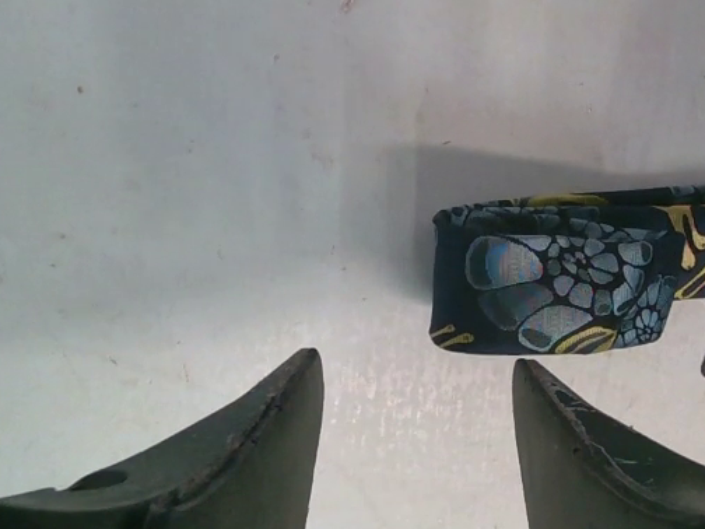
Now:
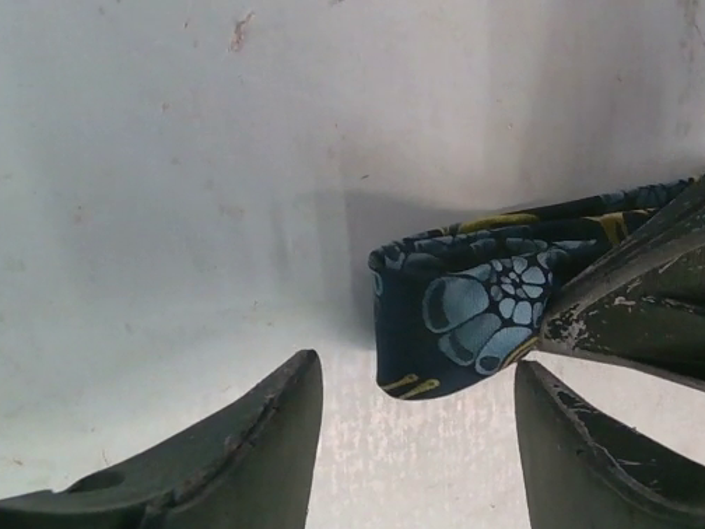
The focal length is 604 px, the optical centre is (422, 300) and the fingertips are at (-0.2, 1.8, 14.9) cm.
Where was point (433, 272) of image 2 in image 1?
[485, 230]
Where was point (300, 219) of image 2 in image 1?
[383, 173]
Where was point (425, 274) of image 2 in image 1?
[478, 231]
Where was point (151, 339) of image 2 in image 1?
[238, 268]
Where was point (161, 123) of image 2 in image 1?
[271, 72]
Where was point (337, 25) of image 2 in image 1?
out of view
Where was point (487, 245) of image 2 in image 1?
[550, 219]
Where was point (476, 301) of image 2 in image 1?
[525, 268]
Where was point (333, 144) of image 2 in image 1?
[422, 108]
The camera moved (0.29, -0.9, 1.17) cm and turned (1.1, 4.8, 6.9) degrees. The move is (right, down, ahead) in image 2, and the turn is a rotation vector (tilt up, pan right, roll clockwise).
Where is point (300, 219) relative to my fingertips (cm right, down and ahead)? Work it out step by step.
Match in image 1: (383, 173)
Lens distortion: small
Corrected for the turn = (383, 173) rotated by (-1.1, -4.8, -6.9) degrees = (318, 193)
Parallax in y = 193 - 219 = -26 px
Pixels from centre = 193 - 300 = -107 px
Depth = (focal length * move down - pixels from centre * move ahead) / parallax = (604 * (-0.9) - (-107) * 1.17) / (-26) = (-543.6 - (-125.19)) / (-26) = -418.41 / (-26) = 16.1 cm
Right of the camera = (x - centre x) * depth / focal length = (300 - 422) * 16.1 / 604 = -3.3 cm
Down from the camera = (y - centre y) * depth / focal length = (219 - 300) * 16.1 / 604 = -2.2 cm
Offset = (right, down, depth) - fingertips = (-3.3, -2.2, 16.1) - (-0.2, 1.8, 14.9) = (-3.1, -4.0, 1.2) cm
If I closed now, would that point be between the fingertips? no
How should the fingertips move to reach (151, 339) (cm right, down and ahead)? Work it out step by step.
Match in image 1: (238, 268)
Lens distortion: small
Corrected for the turn = (238, 268) rotated by (-1.1, -4.8, -6.9) degrees = (179, 305)
Parallax in y = 305 - 339 = -34 px
Pixels from centre = 305 - 300 = 5 px
Depth = (focal length * move down - pixels from centre * move ahead) / parallax = (604 * (-0.9) - 5 * 1.17) / (-34) = (-543.6 - 5.85) / (-34) = -549.45 / (-34) = 16.2 cm
Right of the camera = (x - centre x) * depth / focal length = (151 - 422) * 16.2 / 604 = -7.3 cm
Down from the camera = (y - centre y) * depth / focal length = (339 - 300) * 16.2 / 604 = 1.0 cm
Offset = (right, down, depth) - fingertips = (-7.3, 1.0, 16.2) - (-0.2, 1.8, 14.9) = (-7.1, -0.8, 1.3) cm
If I closed now, would that point be between the fingertips? no
